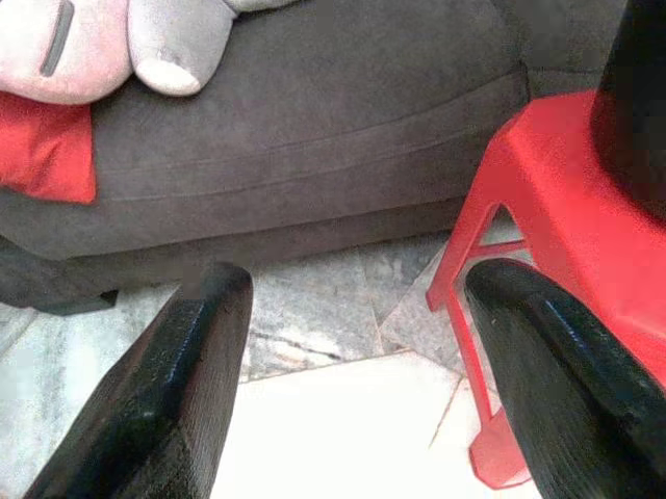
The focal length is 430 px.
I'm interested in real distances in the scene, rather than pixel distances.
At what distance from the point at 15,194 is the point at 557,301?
24.20 inches

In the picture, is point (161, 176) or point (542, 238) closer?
point (542, 238)

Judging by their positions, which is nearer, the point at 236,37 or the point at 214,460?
the point at 214,460

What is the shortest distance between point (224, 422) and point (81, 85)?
18.21 inches

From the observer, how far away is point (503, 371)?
0.089m

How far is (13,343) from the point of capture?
2.873ft

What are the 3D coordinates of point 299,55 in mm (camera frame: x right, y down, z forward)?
(-42, -225, 487)

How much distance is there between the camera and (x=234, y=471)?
669mm

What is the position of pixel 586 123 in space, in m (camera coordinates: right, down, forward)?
(0.224, -0.113, 0.373)

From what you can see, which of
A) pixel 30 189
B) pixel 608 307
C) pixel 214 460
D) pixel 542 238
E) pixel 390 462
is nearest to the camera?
pixel 214 460

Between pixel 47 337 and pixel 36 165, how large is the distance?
561 mm

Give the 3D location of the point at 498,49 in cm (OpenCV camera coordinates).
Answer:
(19.2, -23.5, 49.1)

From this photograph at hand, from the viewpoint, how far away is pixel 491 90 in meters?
0.490

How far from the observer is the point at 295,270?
878mm

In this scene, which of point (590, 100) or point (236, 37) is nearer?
point (590, 100)

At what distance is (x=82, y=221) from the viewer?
54.9cm

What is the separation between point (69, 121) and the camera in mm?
467

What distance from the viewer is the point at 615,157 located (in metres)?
0.318

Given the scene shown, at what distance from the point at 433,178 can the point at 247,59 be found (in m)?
0.271

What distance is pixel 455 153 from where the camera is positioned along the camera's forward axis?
0.521 meters

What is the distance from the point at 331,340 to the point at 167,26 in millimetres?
550

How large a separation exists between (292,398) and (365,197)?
38.1cm

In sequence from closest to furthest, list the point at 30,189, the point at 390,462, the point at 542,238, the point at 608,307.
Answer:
the point at 608,307, the point at 542,238, the point at 30,189, the point at 390,462
